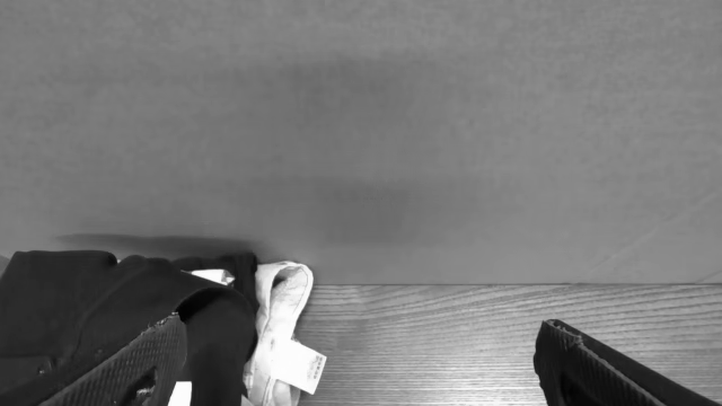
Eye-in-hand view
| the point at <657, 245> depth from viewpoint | 0.346 m |
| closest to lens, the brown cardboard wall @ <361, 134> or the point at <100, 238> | the brown cardboard wall @ <361, 134> |
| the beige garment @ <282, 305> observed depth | 0.393 m |
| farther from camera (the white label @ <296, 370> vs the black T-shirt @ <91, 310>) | the white label |
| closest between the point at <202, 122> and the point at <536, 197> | the point at <202, 122> |
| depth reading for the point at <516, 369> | 0.413 m |
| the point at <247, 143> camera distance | 0.231 m |
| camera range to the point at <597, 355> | 0.072 m |
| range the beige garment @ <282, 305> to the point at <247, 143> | 0.219 m |
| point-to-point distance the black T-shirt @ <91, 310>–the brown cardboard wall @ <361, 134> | 0.231 m |
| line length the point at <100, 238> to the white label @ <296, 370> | 0.237 m |
